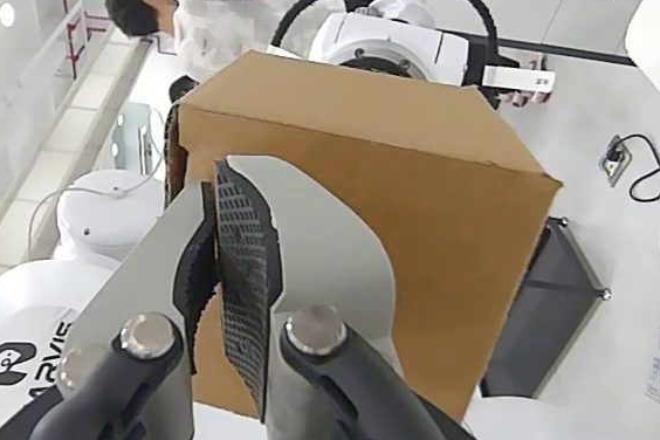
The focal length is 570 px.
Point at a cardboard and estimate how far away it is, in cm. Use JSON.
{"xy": [430, 166], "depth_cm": 12.0}
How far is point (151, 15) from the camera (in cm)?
203.2
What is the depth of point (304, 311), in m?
0.085
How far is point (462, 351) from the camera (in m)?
0.136
